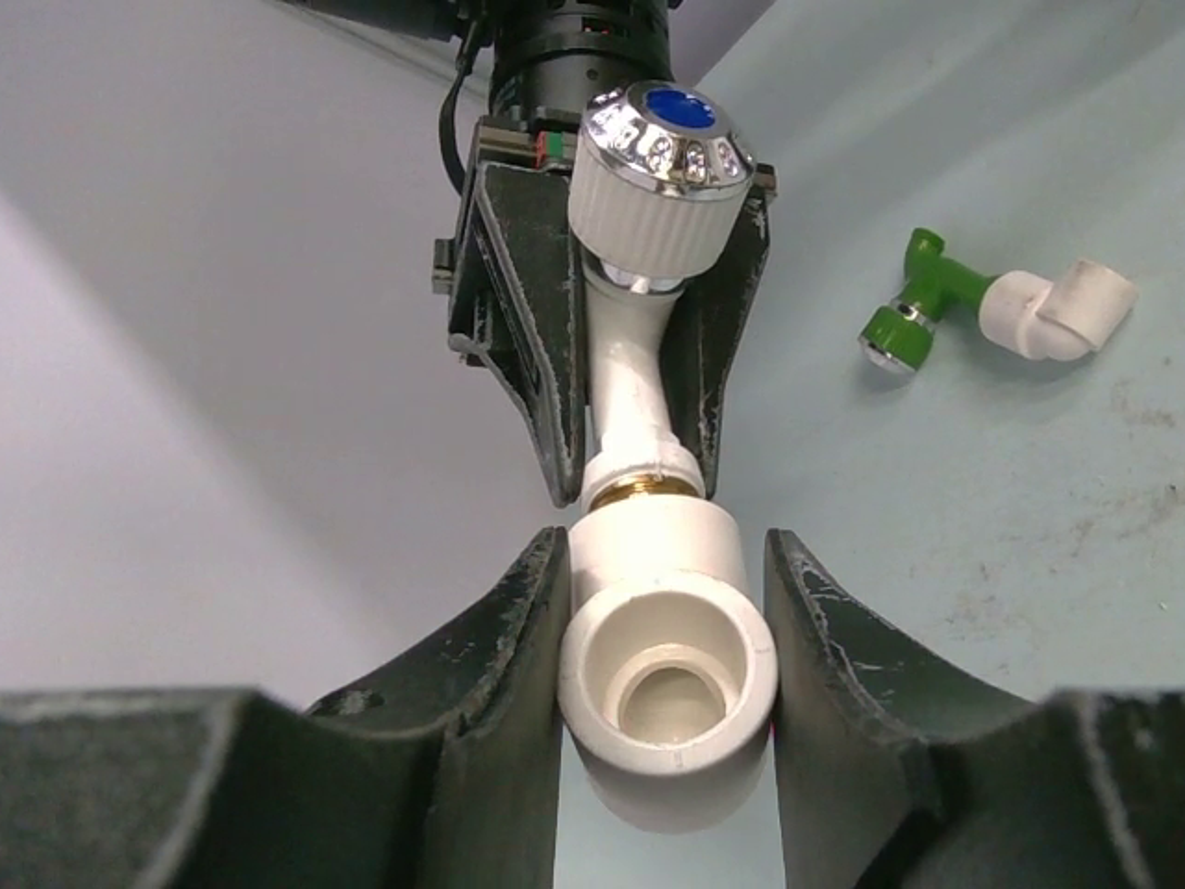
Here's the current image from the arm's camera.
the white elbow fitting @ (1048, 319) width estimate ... 3.6 centimeters
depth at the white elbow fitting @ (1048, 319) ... 36.7 centimeters
